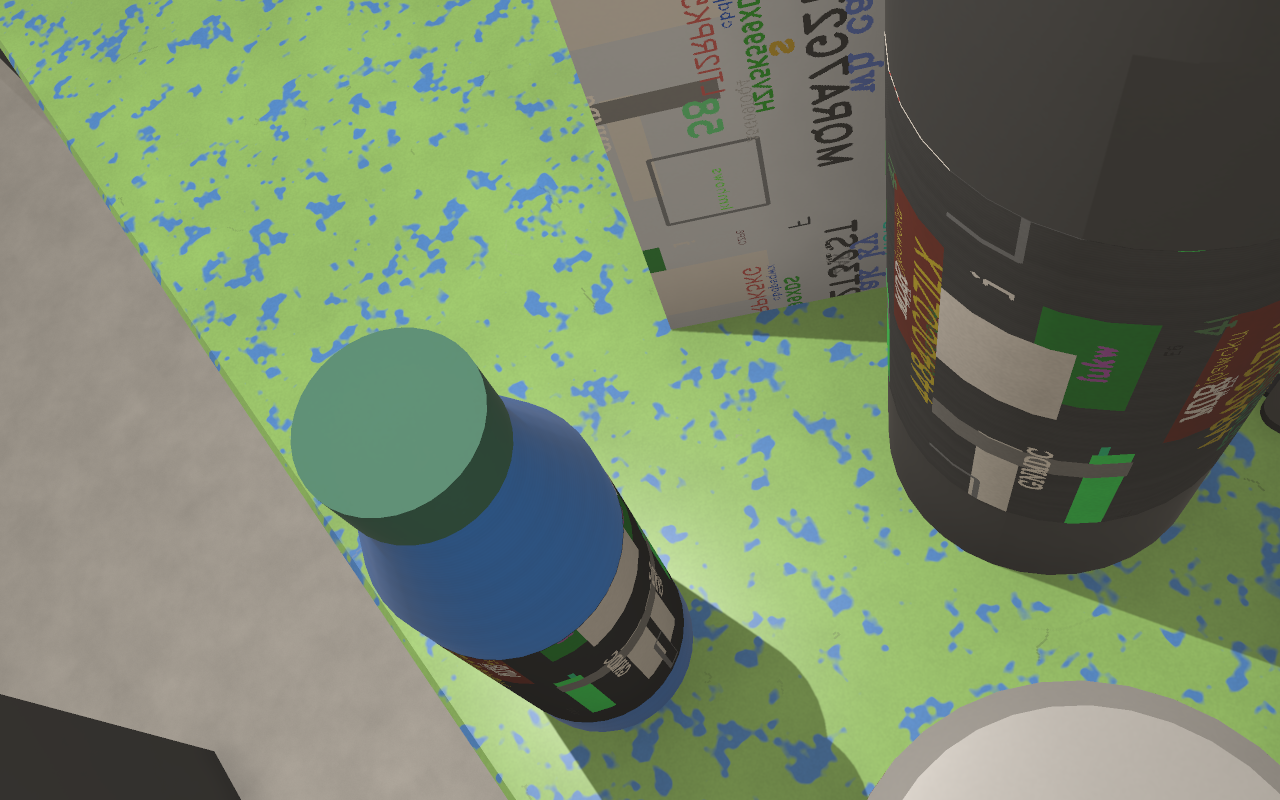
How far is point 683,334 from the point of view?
328 mm

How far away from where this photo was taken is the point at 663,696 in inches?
11.07

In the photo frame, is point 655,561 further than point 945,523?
No

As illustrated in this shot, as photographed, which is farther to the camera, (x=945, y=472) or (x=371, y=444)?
(x=945, y=472)

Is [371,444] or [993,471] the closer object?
[371,444]

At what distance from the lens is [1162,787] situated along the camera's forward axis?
149 millimetres

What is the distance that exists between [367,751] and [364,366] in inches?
38.28

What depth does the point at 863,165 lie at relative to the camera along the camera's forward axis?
0.884ft

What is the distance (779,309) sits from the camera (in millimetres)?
326

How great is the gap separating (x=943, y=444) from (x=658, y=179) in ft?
0.284

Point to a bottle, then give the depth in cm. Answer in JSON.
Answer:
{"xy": [493, 529], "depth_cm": 18.1}

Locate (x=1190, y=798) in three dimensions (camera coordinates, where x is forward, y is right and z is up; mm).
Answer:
(148, 70, -50)

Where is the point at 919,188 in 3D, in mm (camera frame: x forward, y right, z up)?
(173, 41, 31)

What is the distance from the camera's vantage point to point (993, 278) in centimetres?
17.2

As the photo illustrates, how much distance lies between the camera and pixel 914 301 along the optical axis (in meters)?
0.205

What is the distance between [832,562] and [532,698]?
0.087 metres

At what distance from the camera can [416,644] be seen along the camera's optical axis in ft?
1.004

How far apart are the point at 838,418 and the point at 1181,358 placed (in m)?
0.137
